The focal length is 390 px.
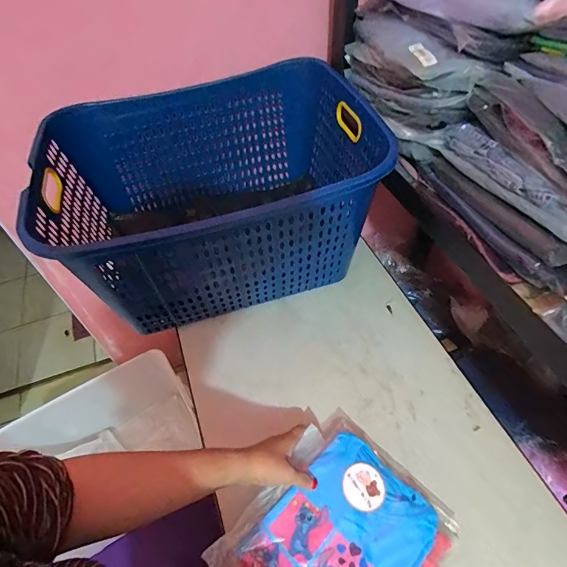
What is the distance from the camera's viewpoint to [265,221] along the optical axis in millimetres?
559

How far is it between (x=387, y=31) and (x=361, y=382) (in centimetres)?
58.5

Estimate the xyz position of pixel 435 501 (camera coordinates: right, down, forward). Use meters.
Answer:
(0.217, 0.312, 0.570)

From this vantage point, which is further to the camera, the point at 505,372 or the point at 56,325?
the point at 56,325

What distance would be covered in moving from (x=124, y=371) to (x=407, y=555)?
3.093ft

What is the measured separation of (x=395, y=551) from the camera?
50.6 cm

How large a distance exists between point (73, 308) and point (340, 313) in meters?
0.798

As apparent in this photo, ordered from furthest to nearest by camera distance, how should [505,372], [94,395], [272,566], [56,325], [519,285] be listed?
[56,325] > [94,395] > [505,372] > [519,285] > [272,566]

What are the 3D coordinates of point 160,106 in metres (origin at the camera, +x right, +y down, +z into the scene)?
(-0.247, -0.356, 0.756)

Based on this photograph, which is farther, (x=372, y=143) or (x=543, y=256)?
(x=372, y=143)

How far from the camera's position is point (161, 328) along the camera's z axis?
0.733 meters

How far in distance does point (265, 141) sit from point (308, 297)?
1.295 feet

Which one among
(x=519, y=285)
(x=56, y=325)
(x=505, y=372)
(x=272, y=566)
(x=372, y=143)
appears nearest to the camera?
(x=272, y=566)

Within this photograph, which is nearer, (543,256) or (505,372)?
(543,256)

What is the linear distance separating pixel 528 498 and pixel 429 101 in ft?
1.948

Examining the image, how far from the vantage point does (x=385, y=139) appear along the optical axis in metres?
0.591

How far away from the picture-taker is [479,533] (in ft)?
1.829

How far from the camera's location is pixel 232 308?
0.747 meters

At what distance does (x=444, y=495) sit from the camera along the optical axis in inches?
23.12

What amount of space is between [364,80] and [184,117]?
14.53 inches

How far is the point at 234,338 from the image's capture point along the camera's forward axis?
719 mm

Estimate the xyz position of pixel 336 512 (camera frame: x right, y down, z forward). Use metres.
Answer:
(0.071, 0.307, 0.530)

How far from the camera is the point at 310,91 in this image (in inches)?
31.54
